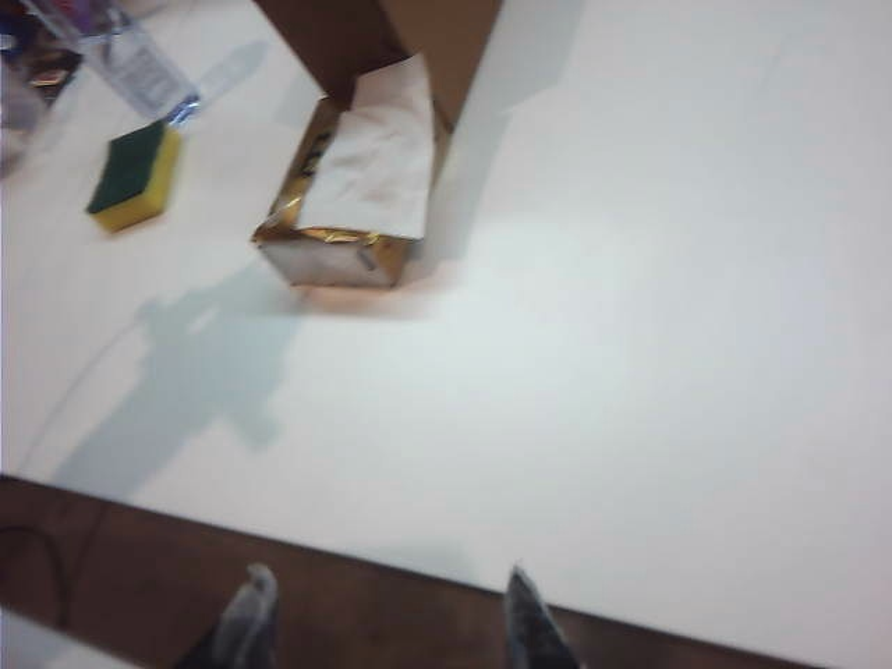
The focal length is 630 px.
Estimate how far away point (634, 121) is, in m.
0.430
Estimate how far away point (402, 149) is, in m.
0.427
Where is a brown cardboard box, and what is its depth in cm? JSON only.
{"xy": [342, 38], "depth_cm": 43.9}
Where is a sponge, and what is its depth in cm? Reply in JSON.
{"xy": [131, 191], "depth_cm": 60.0}
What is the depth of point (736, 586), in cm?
28.0
